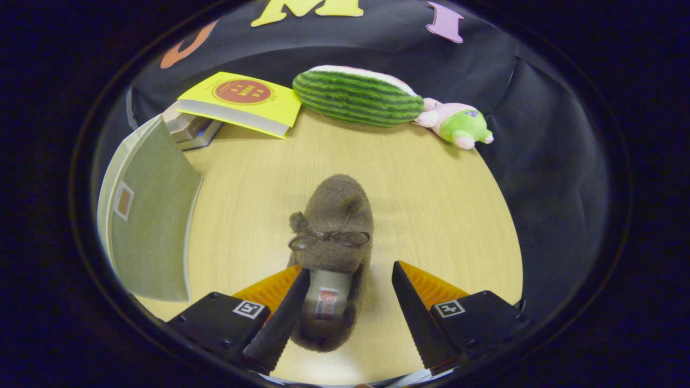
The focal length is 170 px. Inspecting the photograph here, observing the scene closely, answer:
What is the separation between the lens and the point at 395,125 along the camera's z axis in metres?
0.347

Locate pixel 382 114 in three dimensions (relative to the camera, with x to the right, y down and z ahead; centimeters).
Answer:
(6.4, -18.5, 30.3)

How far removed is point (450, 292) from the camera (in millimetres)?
83

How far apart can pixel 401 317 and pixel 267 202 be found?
0.264 metres

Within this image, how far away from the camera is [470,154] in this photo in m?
0.407

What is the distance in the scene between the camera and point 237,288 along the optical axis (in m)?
0.153

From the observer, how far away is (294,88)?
32.4 centimetres

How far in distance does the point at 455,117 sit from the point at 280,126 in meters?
0.385

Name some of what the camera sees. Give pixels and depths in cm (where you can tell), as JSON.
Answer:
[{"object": "bench", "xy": [431, 205], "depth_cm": 27.7}, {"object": "box", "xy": [148, 215]}]

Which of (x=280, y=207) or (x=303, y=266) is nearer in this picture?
(x=303, y=266)

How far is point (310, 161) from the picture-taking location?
28.6 centimetres

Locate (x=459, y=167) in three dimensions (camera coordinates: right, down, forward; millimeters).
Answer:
(265, -79, 356)

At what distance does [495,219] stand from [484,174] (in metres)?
0.157

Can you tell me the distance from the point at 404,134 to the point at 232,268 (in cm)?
45.5

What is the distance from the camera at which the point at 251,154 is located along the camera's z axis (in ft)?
0.908

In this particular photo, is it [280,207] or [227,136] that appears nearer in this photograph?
[280,207]

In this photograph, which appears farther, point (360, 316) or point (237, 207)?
point (237, 207)

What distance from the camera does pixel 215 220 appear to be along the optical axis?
19.9 cm
